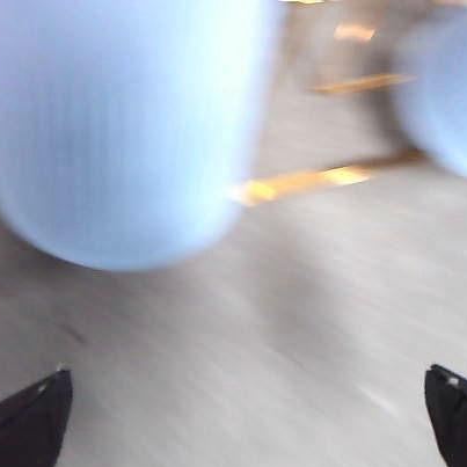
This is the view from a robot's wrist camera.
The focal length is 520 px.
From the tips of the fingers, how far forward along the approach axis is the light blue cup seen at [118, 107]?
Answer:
0.012 m
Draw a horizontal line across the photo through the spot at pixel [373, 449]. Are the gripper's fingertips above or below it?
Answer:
above
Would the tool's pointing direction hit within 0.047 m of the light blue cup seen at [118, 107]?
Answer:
no
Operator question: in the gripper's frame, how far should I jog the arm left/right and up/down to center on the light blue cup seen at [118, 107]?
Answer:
left by 0.030 m, up by 0.066 m
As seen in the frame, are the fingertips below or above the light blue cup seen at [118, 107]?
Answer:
below
